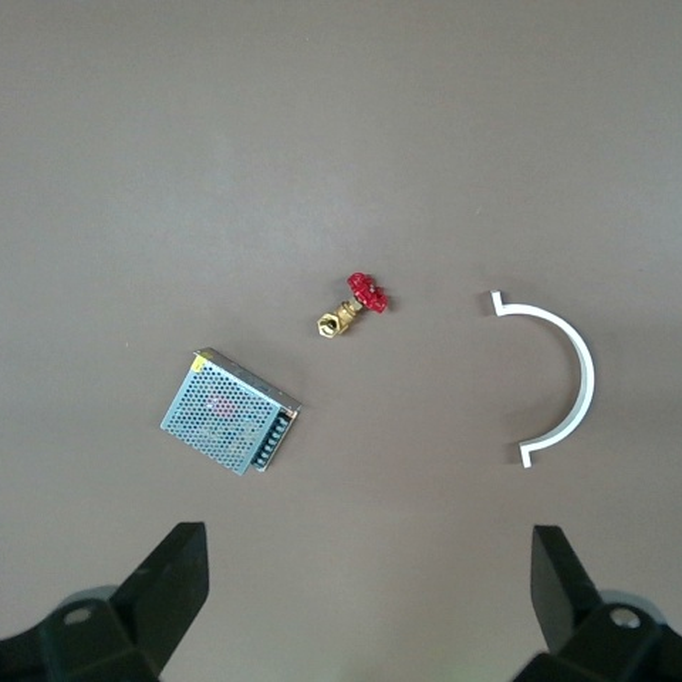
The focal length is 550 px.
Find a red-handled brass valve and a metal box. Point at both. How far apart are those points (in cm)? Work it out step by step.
Red-handled brass valve: pixel (368, 297), depth ≈ 57.5 cm
Metal box: pixel (226, 412), depth ≈ 62.0 cm
Gap across the image ≈ 20.6 cm
Depth gap = 62.0 - 57.5 = 4.5 cm
Straight-line distance = sqrt(gap across the image^2 + depth gap^2) = sqrt(20.6^2 + 4.5^2) = 21.1 cm
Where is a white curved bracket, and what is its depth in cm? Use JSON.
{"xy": [505, 309], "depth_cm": 58.6}
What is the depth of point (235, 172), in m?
0.609
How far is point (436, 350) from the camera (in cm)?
62.2
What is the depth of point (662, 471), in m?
0.624
